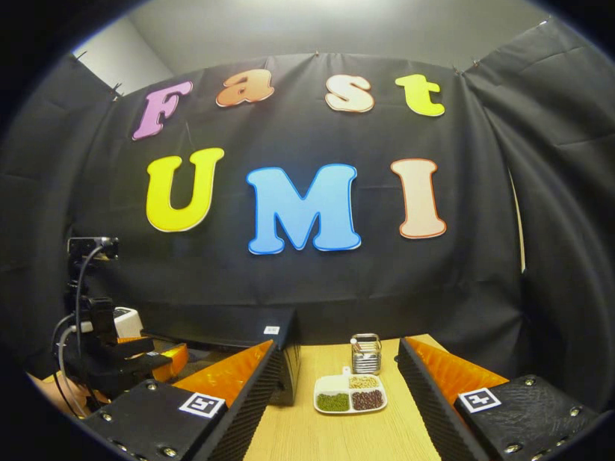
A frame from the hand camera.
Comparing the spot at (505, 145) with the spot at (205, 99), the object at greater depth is the spot at (205, 99).
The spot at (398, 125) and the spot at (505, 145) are 44 centimeters apart.
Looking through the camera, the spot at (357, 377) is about 43 centimeters away.
